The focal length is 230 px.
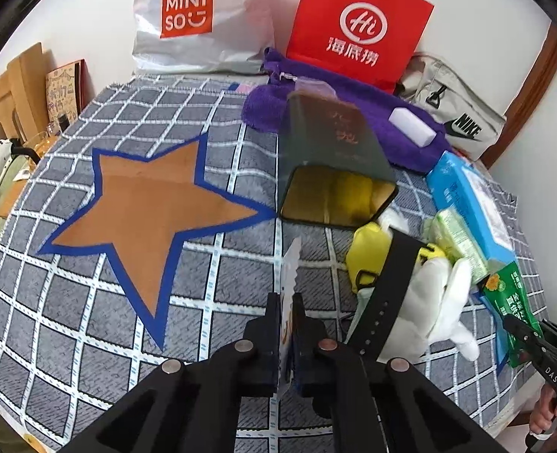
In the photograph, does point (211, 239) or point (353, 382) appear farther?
point (211, 239)

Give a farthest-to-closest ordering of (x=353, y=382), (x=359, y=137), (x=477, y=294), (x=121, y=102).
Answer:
(x=121, y=102) → (x=477, y=294) → (x=359, y=137) → (x=353, y=382)

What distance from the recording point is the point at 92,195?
0.15 m

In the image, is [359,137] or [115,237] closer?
[115,237]

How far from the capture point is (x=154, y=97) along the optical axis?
0.825 ft

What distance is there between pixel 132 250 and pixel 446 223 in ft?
0.84

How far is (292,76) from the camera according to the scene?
1.103ft

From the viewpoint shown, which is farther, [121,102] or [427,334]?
[121,102]

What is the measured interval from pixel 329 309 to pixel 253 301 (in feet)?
0.17

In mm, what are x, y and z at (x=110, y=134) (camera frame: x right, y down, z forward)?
(-189, -107, 197)

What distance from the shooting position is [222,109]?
257 millimetres

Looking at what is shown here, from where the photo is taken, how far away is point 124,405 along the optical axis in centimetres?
3.8

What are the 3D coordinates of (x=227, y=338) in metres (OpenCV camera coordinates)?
(-0.031, 0.066, 0.125)

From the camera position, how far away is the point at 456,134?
0.39m

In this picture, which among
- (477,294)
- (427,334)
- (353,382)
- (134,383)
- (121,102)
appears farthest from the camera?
(121,102)

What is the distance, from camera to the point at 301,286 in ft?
0.51

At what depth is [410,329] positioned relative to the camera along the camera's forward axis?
0.12 metres

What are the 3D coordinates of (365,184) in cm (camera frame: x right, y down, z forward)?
(5.9, -2.9, 14.8)

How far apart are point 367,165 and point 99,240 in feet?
0.66

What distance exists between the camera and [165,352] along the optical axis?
0.365 feet

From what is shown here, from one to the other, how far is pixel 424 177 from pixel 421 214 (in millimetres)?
89

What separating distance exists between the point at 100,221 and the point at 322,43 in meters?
0.43

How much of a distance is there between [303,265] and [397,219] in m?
0.09
